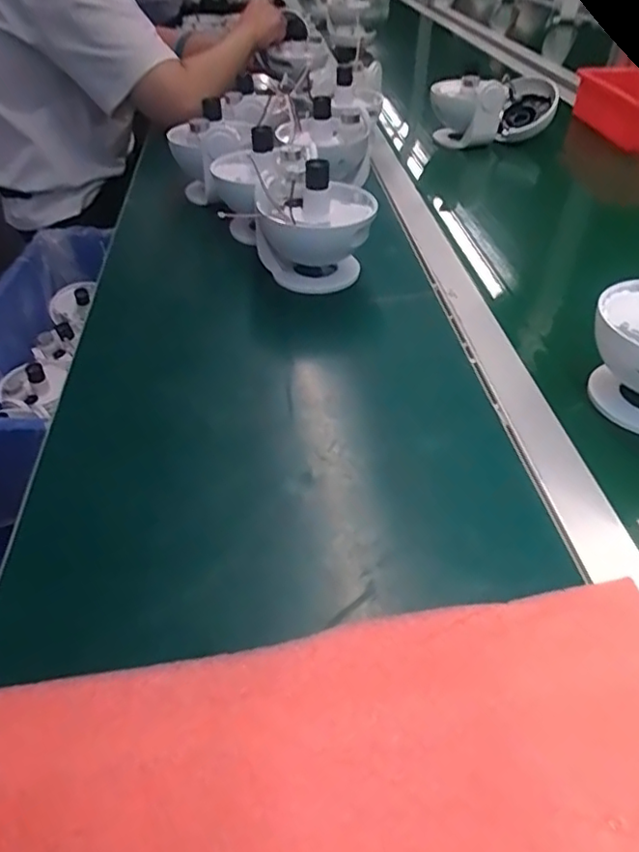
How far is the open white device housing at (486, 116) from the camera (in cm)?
96.2
